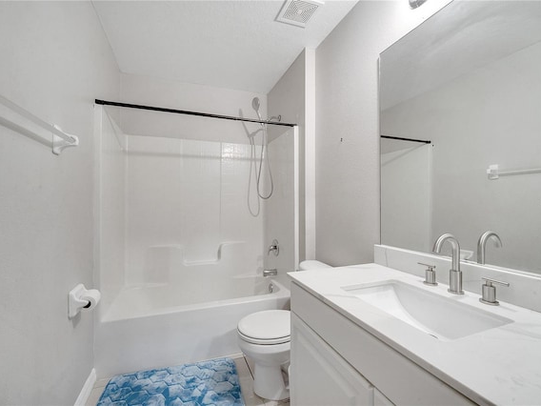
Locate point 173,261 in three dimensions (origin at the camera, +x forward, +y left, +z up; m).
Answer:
(2.34, 0.96, -0.58)

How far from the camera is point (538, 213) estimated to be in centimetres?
72

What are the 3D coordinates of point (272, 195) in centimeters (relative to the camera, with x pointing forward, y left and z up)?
(251, -3, 8)

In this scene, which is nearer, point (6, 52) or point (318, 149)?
point (6, 52)

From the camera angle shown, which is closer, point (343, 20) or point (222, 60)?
point (343, 20)

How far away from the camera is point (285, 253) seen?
210 cm

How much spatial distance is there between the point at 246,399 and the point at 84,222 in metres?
1.38

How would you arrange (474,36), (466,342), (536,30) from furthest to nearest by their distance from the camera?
(474,36) → (536,30) → (466,342)

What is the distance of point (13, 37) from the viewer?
770mm

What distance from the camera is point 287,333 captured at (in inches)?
52.3

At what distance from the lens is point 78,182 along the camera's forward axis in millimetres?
1276

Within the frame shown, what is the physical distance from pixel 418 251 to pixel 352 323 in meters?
0.60

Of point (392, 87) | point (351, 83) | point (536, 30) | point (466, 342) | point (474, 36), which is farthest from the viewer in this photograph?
point (351, 83)

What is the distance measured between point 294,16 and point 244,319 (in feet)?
6.47

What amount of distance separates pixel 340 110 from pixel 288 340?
4.78 feet

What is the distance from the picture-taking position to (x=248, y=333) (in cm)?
133

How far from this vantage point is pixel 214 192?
2.54 metres

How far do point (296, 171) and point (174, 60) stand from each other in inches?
56.9

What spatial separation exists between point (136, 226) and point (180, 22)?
1.74 m

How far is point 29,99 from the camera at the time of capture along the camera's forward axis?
86 centimetres

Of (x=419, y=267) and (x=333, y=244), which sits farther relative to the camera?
(x=333, y=244)

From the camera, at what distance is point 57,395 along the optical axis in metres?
1.03

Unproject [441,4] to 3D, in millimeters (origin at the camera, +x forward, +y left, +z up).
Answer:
(1012, -738, 856)
